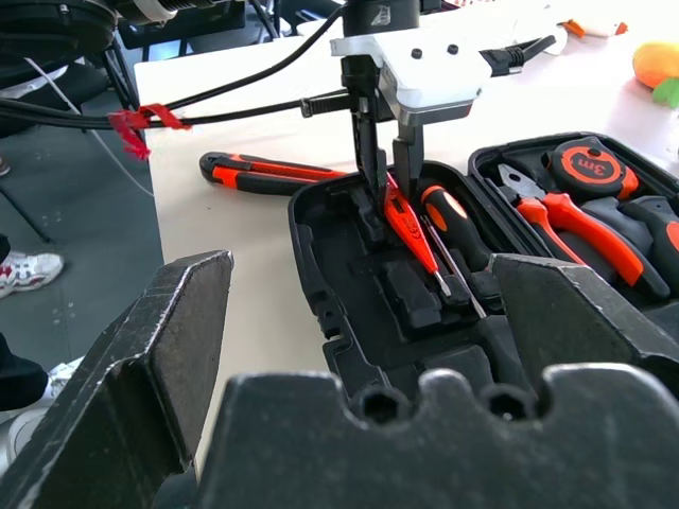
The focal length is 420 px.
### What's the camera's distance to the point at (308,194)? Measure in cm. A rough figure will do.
Roughly 31 centimeters from the viewpoint.

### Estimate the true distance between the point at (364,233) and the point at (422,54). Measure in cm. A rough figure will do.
They're about 13 centimeters apart.

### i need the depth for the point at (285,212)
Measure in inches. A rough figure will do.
13 inches or so.

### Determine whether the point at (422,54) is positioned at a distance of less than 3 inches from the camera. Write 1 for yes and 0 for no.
0

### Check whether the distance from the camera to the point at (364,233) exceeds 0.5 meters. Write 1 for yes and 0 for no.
0

